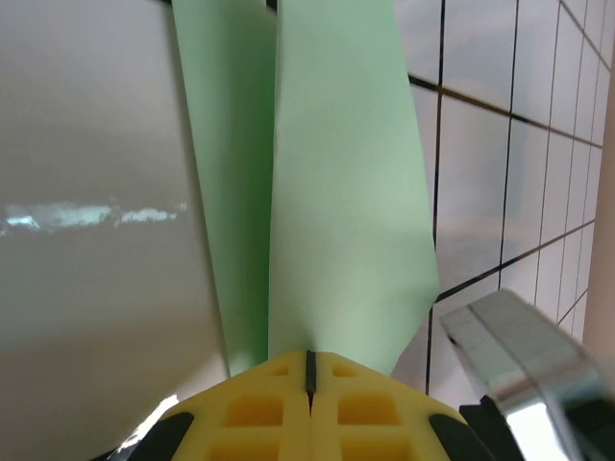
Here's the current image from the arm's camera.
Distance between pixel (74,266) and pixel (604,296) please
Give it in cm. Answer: 68.1cm.
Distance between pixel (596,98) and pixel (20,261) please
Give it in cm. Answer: 57.9cm.
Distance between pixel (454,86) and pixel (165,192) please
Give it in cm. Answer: 15.4cm.
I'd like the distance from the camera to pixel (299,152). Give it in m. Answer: 0.090m.
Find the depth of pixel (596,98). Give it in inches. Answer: 17.8in.
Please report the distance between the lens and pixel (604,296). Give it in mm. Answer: 548mm.
